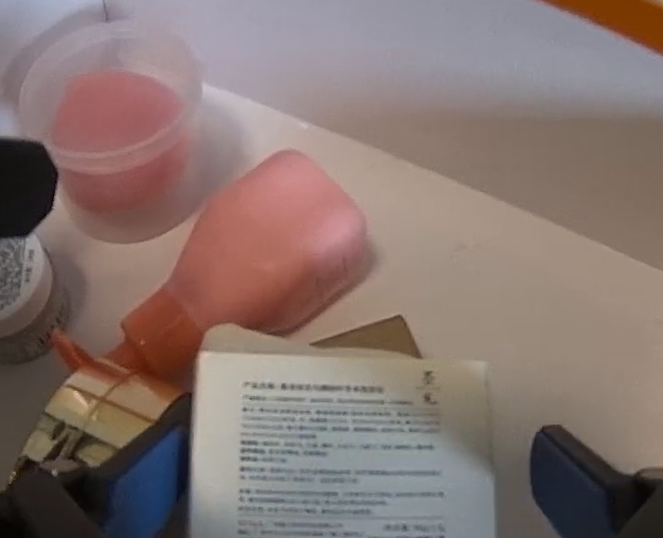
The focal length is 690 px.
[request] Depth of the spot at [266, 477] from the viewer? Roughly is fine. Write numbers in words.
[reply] five inches
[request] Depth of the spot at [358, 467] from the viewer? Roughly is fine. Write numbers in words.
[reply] five inches
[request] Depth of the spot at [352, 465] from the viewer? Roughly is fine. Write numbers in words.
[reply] five inches
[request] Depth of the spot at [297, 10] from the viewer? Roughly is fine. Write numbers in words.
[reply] nine inches
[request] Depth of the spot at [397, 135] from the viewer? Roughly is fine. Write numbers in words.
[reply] ten inches
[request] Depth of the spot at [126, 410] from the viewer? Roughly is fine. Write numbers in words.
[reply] six inches
